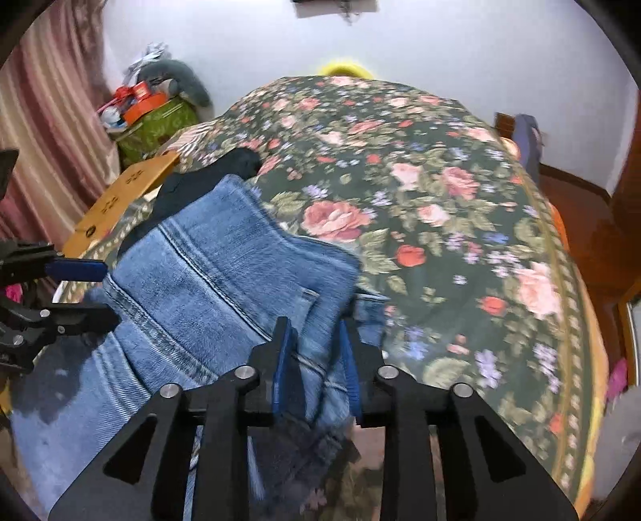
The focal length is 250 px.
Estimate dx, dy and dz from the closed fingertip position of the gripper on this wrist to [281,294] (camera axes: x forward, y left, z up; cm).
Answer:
(0.3, 1.8, 2.1)

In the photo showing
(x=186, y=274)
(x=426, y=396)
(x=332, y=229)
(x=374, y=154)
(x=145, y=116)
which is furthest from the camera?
(x=145, y=116)

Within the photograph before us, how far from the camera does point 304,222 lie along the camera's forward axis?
0.234 metres

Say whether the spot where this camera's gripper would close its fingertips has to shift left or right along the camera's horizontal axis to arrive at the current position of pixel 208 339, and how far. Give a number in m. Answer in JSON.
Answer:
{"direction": "left", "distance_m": 0.055}

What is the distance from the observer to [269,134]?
46.8cm

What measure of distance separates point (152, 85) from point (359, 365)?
176.3 centimetres

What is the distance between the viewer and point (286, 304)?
0.127 meters

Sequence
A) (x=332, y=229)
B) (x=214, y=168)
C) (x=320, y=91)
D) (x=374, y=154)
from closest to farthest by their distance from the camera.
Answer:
1. (x=332, y=229)
2. (x=374, y=154)
3. (x=214, y=168)
4. (x=320, y=91)

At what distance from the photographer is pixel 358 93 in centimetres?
46.7

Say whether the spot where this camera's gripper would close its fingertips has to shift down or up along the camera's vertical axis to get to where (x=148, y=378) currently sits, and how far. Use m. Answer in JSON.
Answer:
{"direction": "down", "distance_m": 0.021}

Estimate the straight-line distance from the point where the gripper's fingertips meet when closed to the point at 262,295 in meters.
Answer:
0.036

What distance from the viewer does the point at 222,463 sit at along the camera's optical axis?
41mm

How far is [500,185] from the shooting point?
0.231 meters

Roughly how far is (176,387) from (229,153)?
494 mm

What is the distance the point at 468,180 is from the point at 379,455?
30.3 cm

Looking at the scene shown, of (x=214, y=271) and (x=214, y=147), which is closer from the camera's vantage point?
(x=214, y=271)

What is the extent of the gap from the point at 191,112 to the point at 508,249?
1826mm

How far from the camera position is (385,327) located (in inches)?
7.11

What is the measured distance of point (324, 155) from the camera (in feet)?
1.035

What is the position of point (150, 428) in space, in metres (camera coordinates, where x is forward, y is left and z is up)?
(0.049, 0.047, -0.047)

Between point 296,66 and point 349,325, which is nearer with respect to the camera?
point 349,325

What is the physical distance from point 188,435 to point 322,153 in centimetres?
34.1

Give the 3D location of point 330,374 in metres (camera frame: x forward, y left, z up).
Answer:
(0.110, -0.008, -0.052)

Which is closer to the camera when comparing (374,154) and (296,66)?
(374,154)

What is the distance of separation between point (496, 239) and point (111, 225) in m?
0.768

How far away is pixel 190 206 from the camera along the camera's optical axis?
16.2 centimetres

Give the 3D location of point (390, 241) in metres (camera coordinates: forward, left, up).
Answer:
(0.225, -0.073, 0.024)
